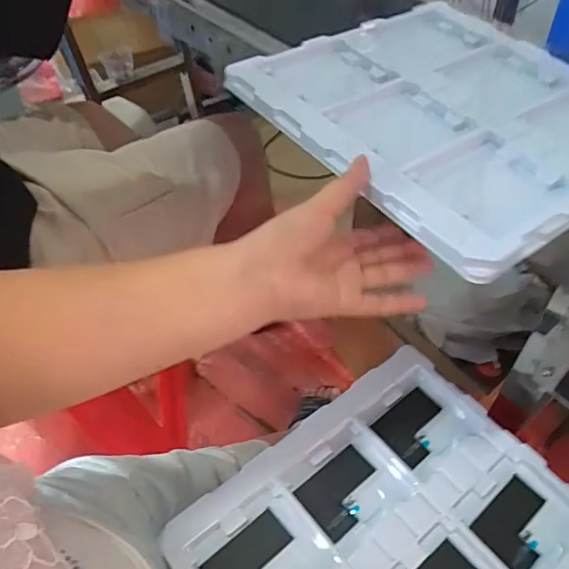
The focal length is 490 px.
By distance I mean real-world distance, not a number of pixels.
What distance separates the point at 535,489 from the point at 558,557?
0.062 meters

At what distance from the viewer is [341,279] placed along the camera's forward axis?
355 mm

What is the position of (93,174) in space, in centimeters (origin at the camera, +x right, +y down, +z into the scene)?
(-22.6, -12.9, 66.4)

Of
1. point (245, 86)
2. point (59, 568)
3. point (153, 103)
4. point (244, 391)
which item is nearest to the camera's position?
point (59, 568)

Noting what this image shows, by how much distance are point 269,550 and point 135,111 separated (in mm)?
1552

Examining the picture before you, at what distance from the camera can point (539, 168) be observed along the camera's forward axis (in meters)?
0.362

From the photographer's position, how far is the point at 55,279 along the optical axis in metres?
0.317

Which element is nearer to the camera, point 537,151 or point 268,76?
point 537,151

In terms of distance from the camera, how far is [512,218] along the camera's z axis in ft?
1.067

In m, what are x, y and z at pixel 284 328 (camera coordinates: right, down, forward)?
(0.008, 0.115, 1.214)

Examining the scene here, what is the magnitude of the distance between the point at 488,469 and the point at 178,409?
804 millimetres

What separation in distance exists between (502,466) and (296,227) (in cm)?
31.5

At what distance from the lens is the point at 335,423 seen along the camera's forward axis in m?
0.484

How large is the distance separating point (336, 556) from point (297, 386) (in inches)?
27.39

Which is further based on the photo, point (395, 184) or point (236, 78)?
point (236, 78)

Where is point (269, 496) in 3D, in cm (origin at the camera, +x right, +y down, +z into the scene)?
(-1.3, 19.8, 44.1)

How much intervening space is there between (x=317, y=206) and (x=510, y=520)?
0.334m

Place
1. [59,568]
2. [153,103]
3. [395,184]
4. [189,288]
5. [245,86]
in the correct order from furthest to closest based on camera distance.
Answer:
1. [153,103]
2. [245,86]
3. [395,184]
4. [189,288]
5. [59,568]

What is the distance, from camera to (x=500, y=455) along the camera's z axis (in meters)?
0.441

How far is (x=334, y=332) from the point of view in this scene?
1.177m

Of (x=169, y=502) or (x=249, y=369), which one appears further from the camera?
(x=249, y=369)

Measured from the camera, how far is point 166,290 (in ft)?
1.020

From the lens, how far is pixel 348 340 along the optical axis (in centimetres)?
116.8
